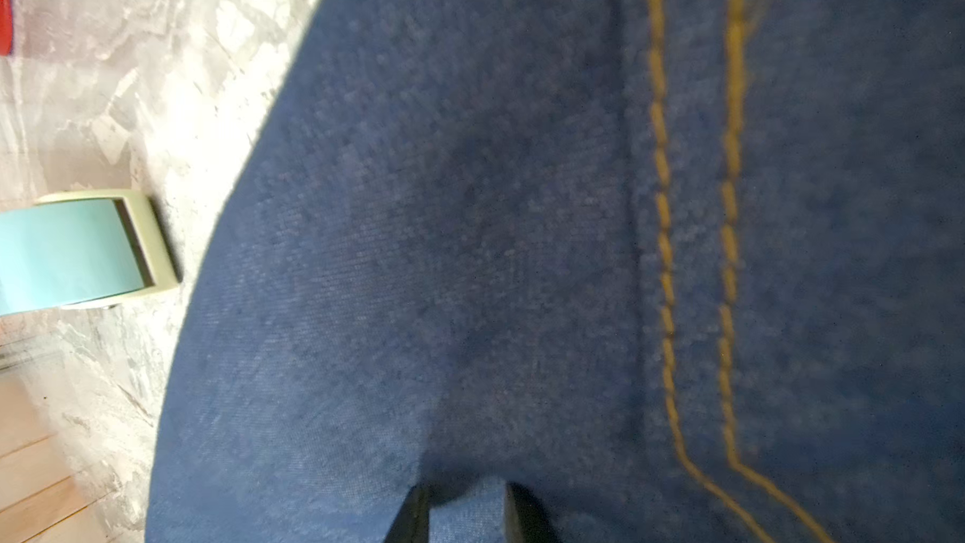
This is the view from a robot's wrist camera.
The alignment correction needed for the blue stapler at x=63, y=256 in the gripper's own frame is 0.150 m left and 0.044 m up.
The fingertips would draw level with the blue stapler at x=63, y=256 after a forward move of 0.059 m.
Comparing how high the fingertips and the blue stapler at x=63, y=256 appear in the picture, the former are lower.
